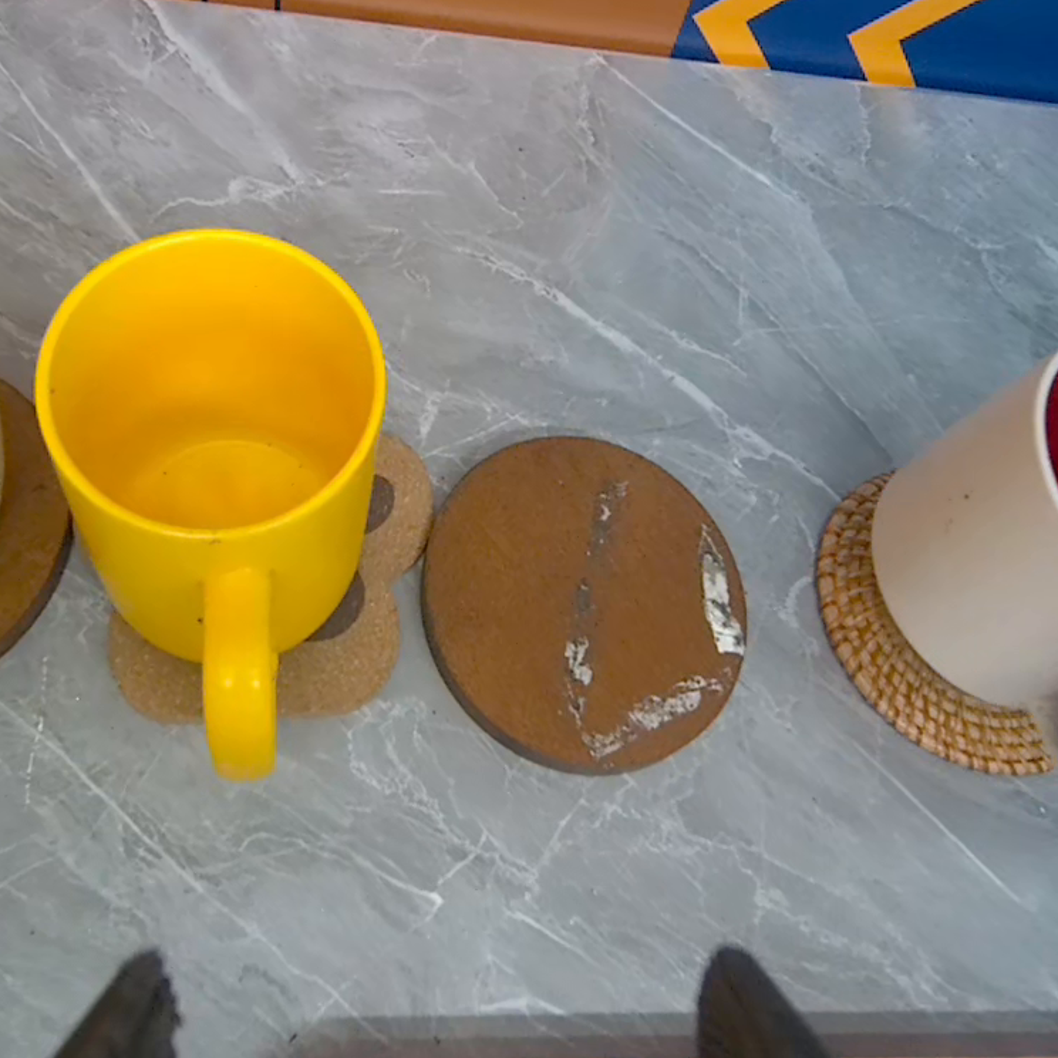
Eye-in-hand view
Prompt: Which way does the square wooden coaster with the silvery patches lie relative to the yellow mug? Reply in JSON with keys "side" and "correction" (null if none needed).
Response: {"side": "right", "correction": "the coaster with the silvery patches is round, not square"}

Prompt: How wide is the bare brown disc @ [578, 602], for grasping purposes? Reply in plain English.
Response: Measured across, the bare brown disc @ [578, 602] comes to 11.0 cm.

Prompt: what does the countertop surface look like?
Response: It's grey with white marble-like veining.

Prompt: how far between the rattan coaster @ [880, 644] and the yellow mug @ [208, 452]
Reply in plain English.
Response: Measured point to point, the rattan coaster @ [880, 644] and the yellow mug @ [208, 452] are 23.6 cm apart.

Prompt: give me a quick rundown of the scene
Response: A row of coasters sits on a grey veined surface, seen from above. A yellow mug stands on a cork coaster at left, a brown round coaster with worn silvery patches is empty in the middle, and a pale cup sits on a woven coaster at the right edge. Two dark gripper tips show at the bottom, and there's an orange and blue strip with yellow chevrons along the top.

